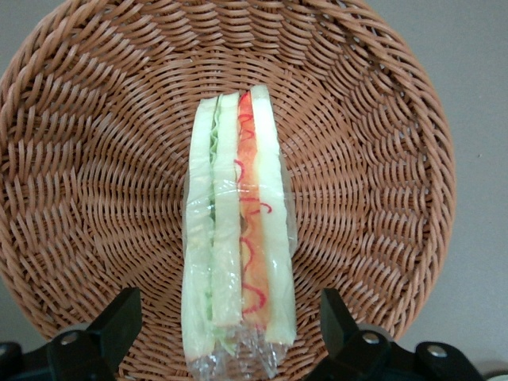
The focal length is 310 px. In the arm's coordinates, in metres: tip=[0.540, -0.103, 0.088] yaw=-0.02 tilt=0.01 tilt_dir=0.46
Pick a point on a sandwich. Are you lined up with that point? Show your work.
Sandwich: pixel (239, 239)
Where the gripper would land: (233, 293)
Offset right in the picture ~ 0.004 m
Offset up in the picture ~ 0.036 m
Picture right, in the arm's axes = (cos(yaw), sin(yaw)) = (cos(-0.02), sin(-0.02)) = (1.000, -0.020)
Picture up, in the arm's axes = (-sin(yaw), cos(yaw)) = (0.020, 1.000)
Move = offset right * picture right + offset up * picture up = 0.004 * (1.000, -0.020) + 0.036 * (0.020, 1.000) = (0.005, 0.036) m
Target = tip + move = (0.540, -0.103) + (0.005, 0.036) = (0.545, -0.067) m
Distance to move = sqrt(0.005**2 + 0.036**2) = 0.036 m
Lined up (within 0.02 m)? 0.036 >= 0.02, so no
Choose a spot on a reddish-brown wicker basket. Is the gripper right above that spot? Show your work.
Reddish-brown wicker basket: pixel (96, 152)
Where the gripper would land: (233, 293)
Offset right in the picture ~ -0.102 m
Offset up in the picture ~ 0.074 m
Picture right, in the arm's axes = (cos(yaw), sin(yaw)) = (cos(-0.02), sin(-0.02)) = (1.000, -0.020)
Picture up, in the arm's axes = (-sin(yaw), cos(yaw)) = (0.020, 1.000)
Move = offset right * picture right + offset up * picture up = -0.102 * (1.000, -0.020) + 0.074 * (0.020, 1.000) = (-0.101, 0.076) m
Target = tip + move = (0.540, -0.103) + (-0.101, 0.076) = (0.439, -0.027) m
Distance to move = sqrt((-0.101)**2 + 0.076**2) = 0.126 m
Lined up (within 0.02 m)? 0.126 >= 0.02, so no
